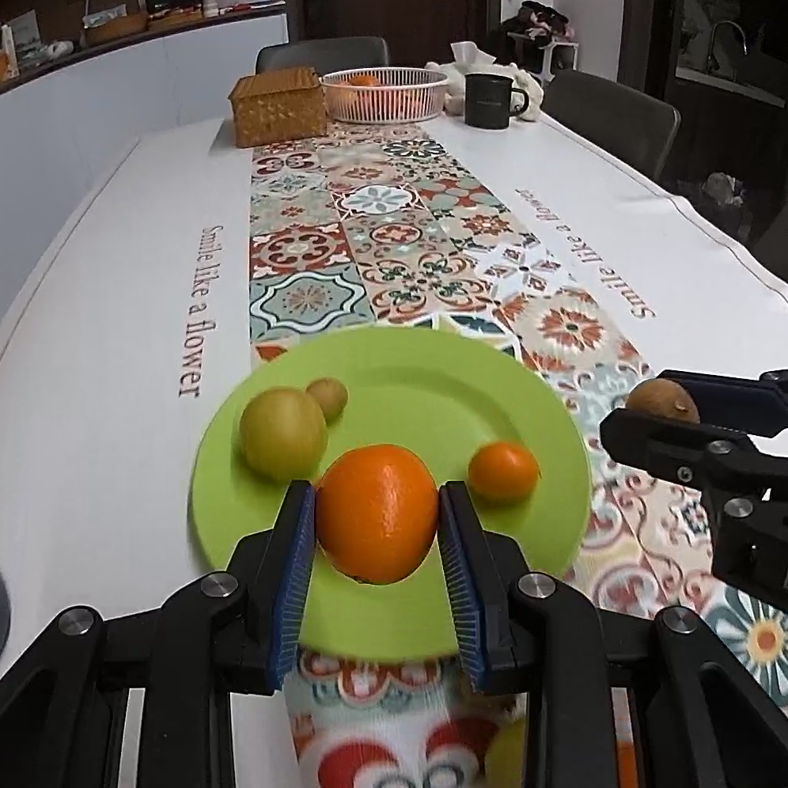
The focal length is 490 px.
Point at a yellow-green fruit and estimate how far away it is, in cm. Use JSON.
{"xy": [283, 435], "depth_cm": 24.0}
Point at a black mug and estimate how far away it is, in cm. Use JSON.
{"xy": [490, 92], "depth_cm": 72.5}
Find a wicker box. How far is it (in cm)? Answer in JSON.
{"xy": [278, 103], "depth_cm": 69.5}
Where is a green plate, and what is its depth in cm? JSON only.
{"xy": [432, 392], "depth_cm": 30.7}
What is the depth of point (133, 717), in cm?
16.3
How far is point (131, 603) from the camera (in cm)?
21.3
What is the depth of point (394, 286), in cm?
40.7
